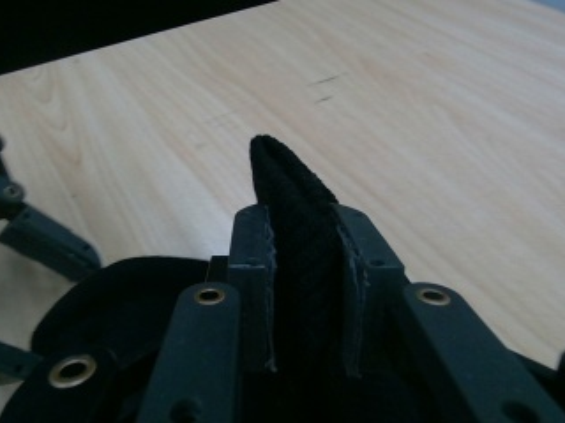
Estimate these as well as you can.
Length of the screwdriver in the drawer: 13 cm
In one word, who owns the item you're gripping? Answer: Unknown
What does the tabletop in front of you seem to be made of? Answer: It seems to be made of wood, or a laminate with a light wood grain.
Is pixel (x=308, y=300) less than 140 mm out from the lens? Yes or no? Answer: Yes.
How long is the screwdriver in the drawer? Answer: The screwdriver in the drawer is 13 cm long.
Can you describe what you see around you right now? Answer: My dark gripper jaws are holding a piece of black, ribbed fabric that sticks up between them. Behind it is a pale tabletop with a wood-grain look and a couple of small dark marks. More dark mechanical parts show at the left edge, and the top left corner of the view is black.
